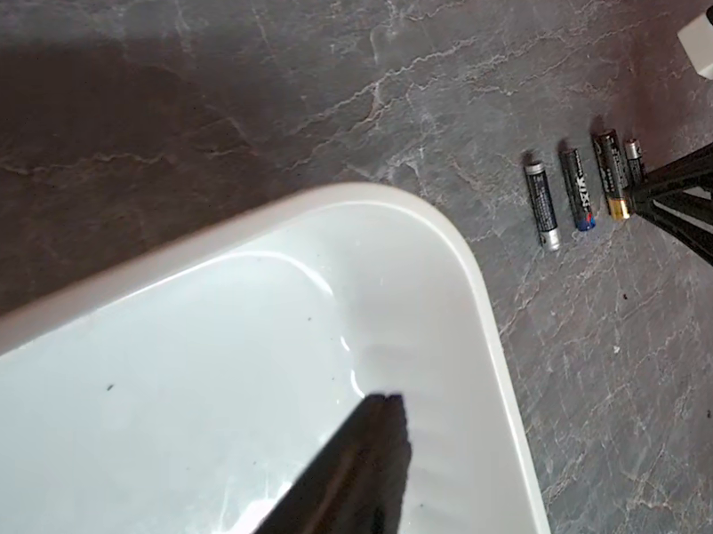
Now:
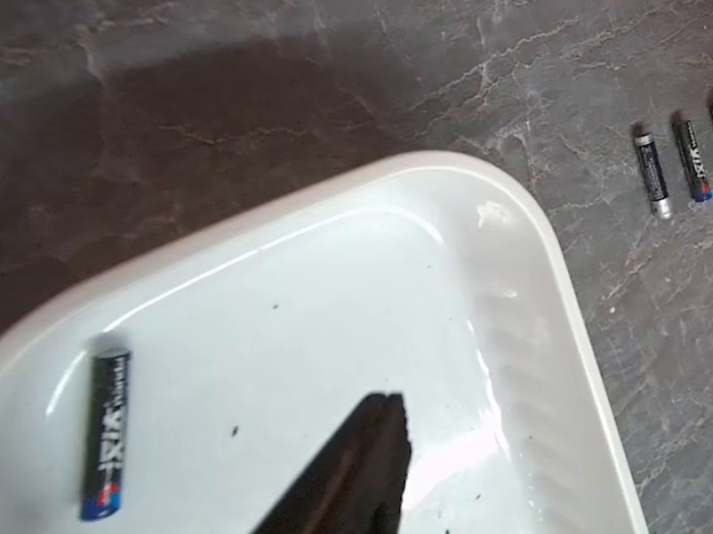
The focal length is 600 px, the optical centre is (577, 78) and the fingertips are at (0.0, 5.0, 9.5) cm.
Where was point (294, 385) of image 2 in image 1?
[130, 488]
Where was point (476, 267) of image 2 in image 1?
[369, 314]
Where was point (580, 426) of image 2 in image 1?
[488, 478]
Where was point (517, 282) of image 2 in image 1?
[424, 328]
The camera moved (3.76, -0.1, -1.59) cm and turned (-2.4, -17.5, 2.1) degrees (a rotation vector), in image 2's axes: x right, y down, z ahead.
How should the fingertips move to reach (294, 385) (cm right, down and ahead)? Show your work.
Match in image 1: (130, 488)
Lens distortion: small
Corrected for the turn = (130, 488) rotated by (2.4, 17.5, -2.1) degrees = (387, 406)
Shift in x = 387 − 294 = 93 px
Pixels from centre = 387 − 577 = -190 px
Depth = (focal length × move right − pixels from centre × move ahead) / shift = (600 × 3.76 − (-190) × (-1.59)) / 93 = (2256 − 302.1) / 93 = 1953.9 / 93 = 21.0 cm
Right of the camera ≈ -10.0 cm
Down from the camera ≈ 10.1 cm
From the fingertips = (right, down, depth) − fingertips = (-10.0, 10.1, 21.0) − (0.0, 5.0, 9.5) = (-10.0, 5.1, 11.5) cm
If I closed now, would that point be between the fingertips? no
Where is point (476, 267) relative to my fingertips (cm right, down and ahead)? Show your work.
Match in image 1: (369, 314)
Lens distortion: small
Corrected for the turn = (369, 314) rotated by (2.4, 17.5, -2.1) degrees = (569, 278)
Shift in x = 569 − 476 = 93 px
Pixels from centre = 569 − 577 = -8 px
Depth = (focal length × move right − pixels from centre × move ahead) / shift = (600 × 3.76 − (-8) × (-1.59)) / 93 = (2256 − 12.72) / 93 = 2243.28 / 93 = 24.1 cm
Right of the camera ≈ -4.1 cm
Down from the camera ≈ 7.1 cm
From the fingertips = (right, down, depth) − fingertips = (-4.1, 7.1, 24.1) − (0.0, 5.0, 9.5) = (-4.1, 2.1, 14.6) cm
If I closed now, would that point be between the fingertips? no
